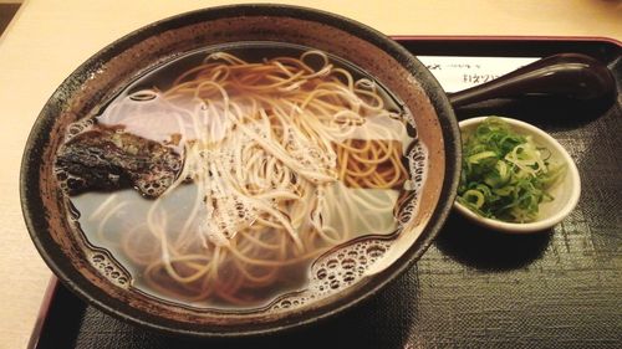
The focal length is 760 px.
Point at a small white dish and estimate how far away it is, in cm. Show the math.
Location: (557, 191)
Endpoints: (501, 118), (555, 224)
Apparent size = √((555 − 501)² + (224 − 118)²) = 119 px
Physical size ≈ 6.3 cm
Distance from the camera = focal length × physical size / apparent size = 760 × 6.3 / 119 = 40.2 cm
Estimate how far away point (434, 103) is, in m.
0.37
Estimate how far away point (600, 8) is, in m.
0.53
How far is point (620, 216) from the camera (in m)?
0.41
